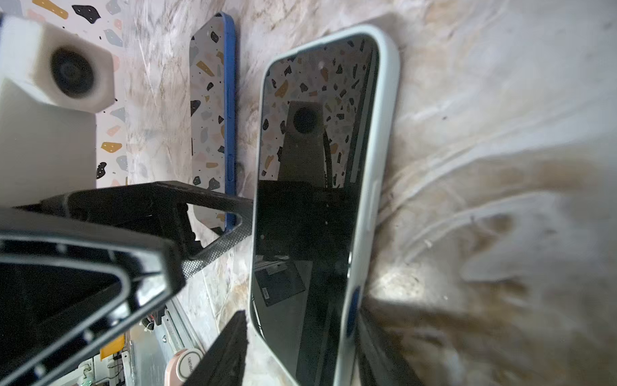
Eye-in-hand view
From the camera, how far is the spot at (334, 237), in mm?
Estimated at 90 mm.

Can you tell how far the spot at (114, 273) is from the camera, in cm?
Approximately 6.3 cm.

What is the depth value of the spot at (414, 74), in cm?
Roughly 7.7 cm from the viewpoint.

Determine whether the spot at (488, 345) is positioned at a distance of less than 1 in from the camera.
No

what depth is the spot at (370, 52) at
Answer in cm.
About 7.6 cm from the camera.

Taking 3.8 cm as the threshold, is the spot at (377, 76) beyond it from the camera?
Yes

